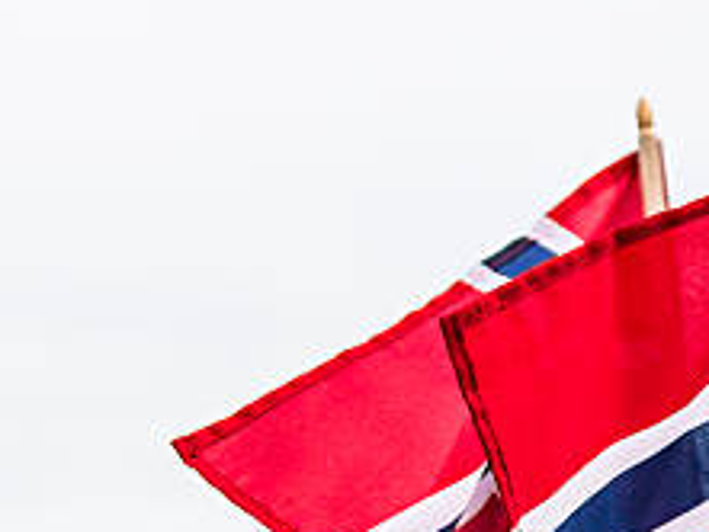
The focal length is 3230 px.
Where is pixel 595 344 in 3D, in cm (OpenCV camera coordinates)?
(59, 19, 787)

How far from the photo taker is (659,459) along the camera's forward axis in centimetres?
791

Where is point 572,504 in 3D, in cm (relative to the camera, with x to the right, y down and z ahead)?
(53, 58, 780)

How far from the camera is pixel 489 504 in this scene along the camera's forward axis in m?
8.47

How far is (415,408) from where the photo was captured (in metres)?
8.75

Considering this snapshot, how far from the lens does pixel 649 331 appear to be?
792 cm

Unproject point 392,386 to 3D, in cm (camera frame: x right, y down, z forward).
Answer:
(10, 33, 877)

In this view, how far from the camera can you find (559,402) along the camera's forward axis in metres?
7.82

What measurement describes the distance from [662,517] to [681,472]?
0.12 meters

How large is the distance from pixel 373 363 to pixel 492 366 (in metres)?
1.05

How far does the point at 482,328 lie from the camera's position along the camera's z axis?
7.75 metres

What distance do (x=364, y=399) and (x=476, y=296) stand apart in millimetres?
538

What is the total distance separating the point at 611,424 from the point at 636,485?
0.53 ft

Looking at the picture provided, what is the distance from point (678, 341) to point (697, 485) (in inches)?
14.1

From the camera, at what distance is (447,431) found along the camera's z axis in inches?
343

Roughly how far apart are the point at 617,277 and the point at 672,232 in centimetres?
17

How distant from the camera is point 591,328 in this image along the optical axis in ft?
25.8

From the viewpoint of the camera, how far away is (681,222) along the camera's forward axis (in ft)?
25.9
